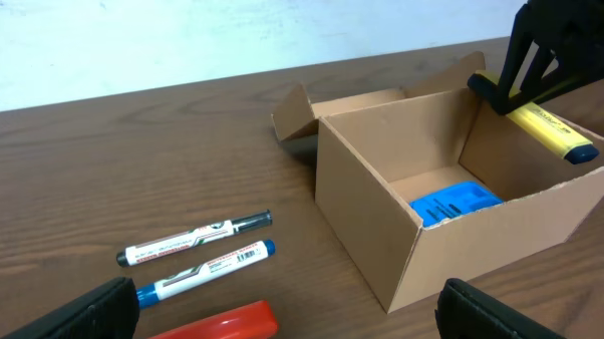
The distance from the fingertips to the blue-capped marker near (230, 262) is 18.5 centimeters.
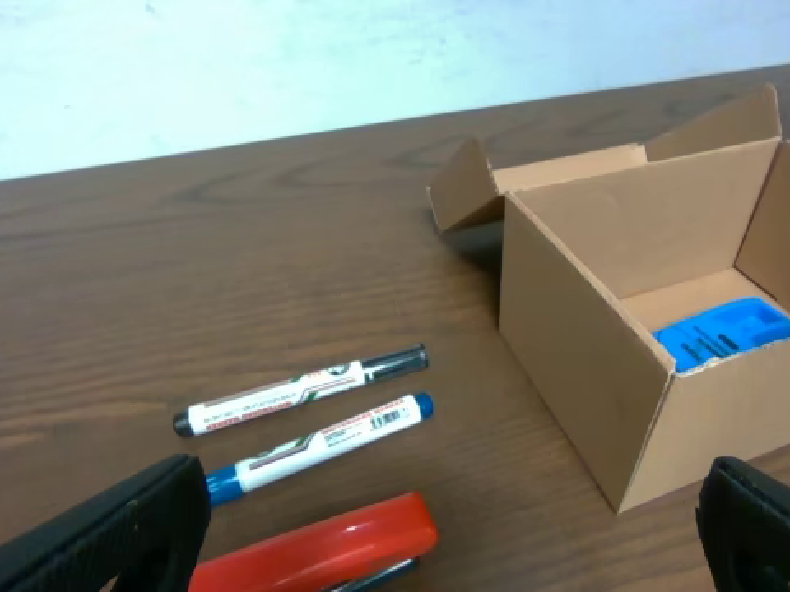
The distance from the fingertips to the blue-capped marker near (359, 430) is 18.5 centimeters.
